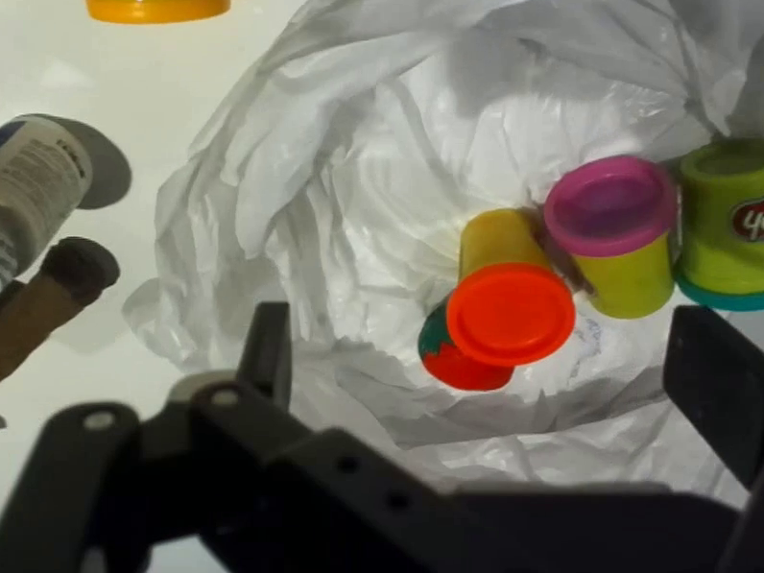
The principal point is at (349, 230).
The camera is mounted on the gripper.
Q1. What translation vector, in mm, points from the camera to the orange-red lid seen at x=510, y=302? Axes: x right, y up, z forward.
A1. (64, -28, 282)

